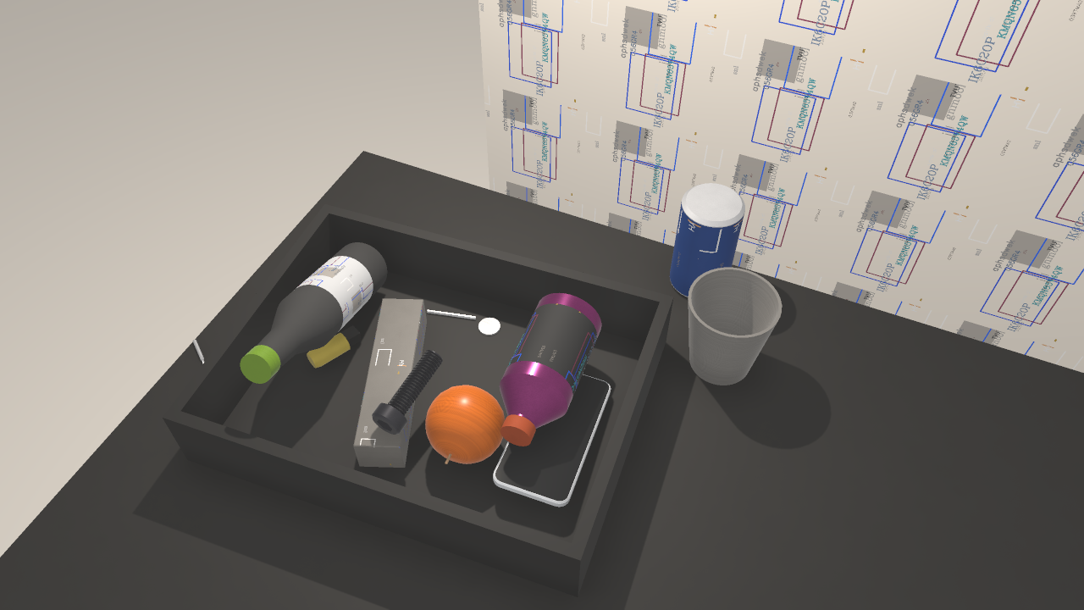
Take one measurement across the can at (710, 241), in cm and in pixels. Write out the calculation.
Actual size ≈ 6.3 cm
Opposite edges: (675, 236), (736, 245)
Apparent size = √((736 - 675)² + (245 - 236)²) = 62 px
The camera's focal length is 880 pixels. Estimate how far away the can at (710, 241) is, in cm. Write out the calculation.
Depth = focal length · actual size / apparent size = 880 · 6.3 / 62 = 89.4 cm
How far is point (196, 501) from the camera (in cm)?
82.8
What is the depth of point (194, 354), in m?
0.94
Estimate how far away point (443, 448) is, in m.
0.81
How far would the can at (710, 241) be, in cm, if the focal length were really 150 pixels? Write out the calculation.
Depth = focal length · actual size / apparent size = 150 · 6.3 / 62 = 15.2 cm
